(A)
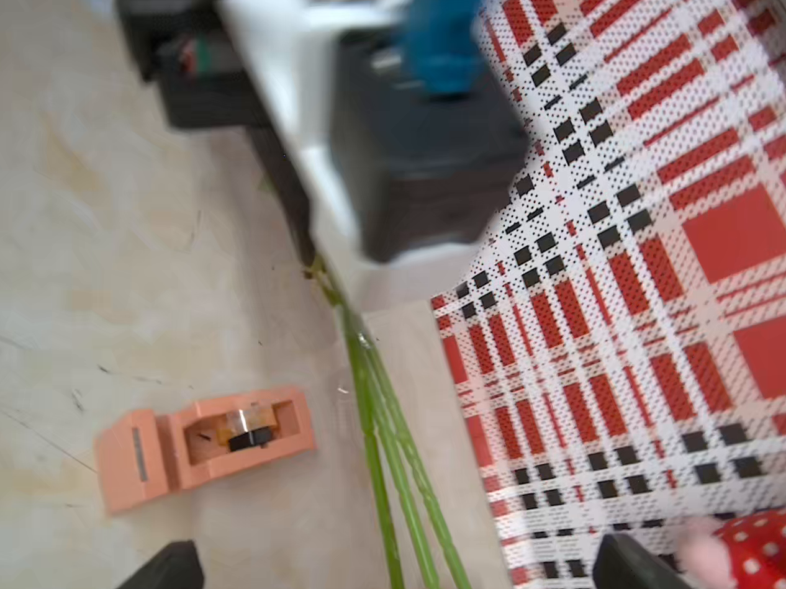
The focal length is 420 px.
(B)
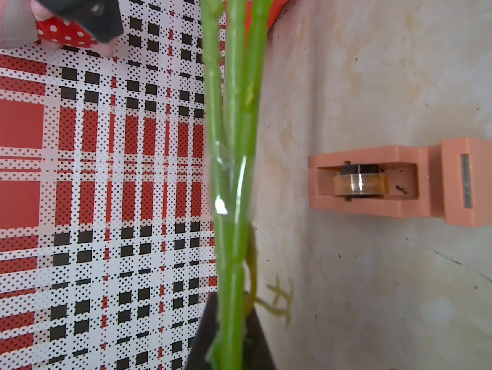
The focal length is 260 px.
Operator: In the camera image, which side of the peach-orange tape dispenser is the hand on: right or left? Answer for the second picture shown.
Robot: left
